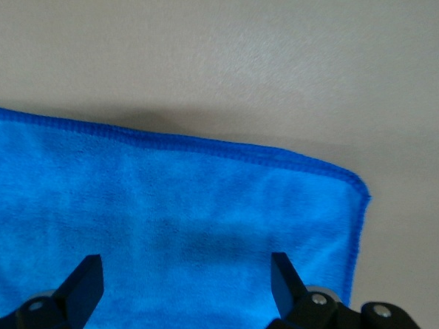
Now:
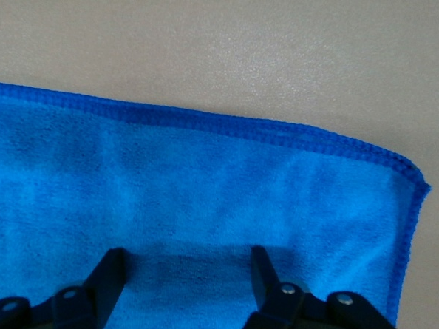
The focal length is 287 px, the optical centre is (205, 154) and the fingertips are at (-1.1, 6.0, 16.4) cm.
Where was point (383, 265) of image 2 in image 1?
[340, 255]
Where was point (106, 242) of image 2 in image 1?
[124, 238]
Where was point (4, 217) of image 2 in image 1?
[46, 218]
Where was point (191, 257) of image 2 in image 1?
[191, 249]
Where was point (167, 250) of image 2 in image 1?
[172, 244]
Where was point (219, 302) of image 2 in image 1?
[213, 284]
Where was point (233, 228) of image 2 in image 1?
[224, 227]
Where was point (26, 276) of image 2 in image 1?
[63, 263]
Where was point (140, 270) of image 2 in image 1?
[151, 259]
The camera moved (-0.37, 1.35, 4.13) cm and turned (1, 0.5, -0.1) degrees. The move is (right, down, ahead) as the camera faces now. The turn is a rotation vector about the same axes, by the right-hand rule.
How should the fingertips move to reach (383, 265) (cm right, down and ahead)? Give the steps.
Match in image 1: (340, 255)
Lens distortion: small
Corrected for the turn = (340, 255) rotated by (-1, -0.5, 0.1) degrees = (338, 260)
Parallax in x = 338 − 383 = -45 px
Pixels from centre = 338 − 205 = 133 px
Depth = (focal length × move right − pixels from centre × move ahead) / parallax = (287 × (-0.37) − 133 × 4.13) / (-45) = (-106.19 − 549.29) / (-45) = -655.48 / (-45) = 14.6 cm
Right of the camera = (x − centre x) × depth / focal length = (383 − 205) × 14.6 / 287 = 9.1 cm
Down from the camera = (y − centre y) × depth / focal length = (265 − 154) × 14.6 / 287 = 5.6 cm
Offset = (right, down, depth) − fingertips = (9.1, 5.6, 14.6) − (-1.1, 6.0, 16.4) = (10.2, -0.4, -1.8) cm
Would the fingertips close on that exact spot? no
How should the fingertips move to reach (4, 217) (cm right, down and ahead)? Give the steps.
Match in image 1: (46, 218)
Lens distortion: small
Corrected for the turn = (46, 218) rotated by (-1, -0.5, 0.1) degrees = (42, 223)
Parallax in x = 42 − 4 = 38 px
Pixels from centre = 42 − 205 = -163 px
Depth = (focal length × move right − pixels from centre × move ahead) / parallax = (287 × (-0.37) − (-163) × 4.13) / 38 = (-106.19 − (-673.19)) / 38 = 567 / 38 = 14.9 cm
Right of the camera ≈ -10.6 cm
Down from the camera ≈ 3.3 cm
Offset = (right, down, depth) − fingertips = (-10.6, 3.3, 14.9) − (-1.1, 6.0, 16.4) = (-9.5, -2.7, -1.5) cm
Would the fingertips close on that exact spot? no
